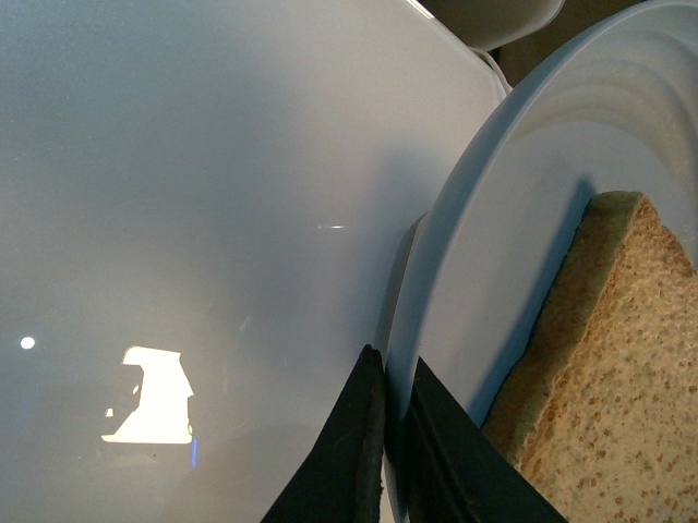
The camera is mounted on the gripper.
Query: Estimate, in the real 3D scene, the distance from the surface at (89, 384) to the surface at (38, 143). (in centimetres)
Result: 17.2
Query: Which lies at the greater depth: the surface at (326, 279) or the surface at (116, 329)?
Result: surface at (326, 279)
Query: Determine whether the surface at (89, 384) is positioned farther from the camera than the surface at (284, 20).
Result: No.
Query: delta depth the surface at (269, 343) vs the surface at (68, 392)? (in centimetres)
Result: 9.4
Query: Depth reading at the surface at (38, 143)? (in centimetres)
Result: 29.5
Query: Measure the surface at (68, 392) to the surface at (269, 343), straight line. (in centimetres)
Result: 15.8
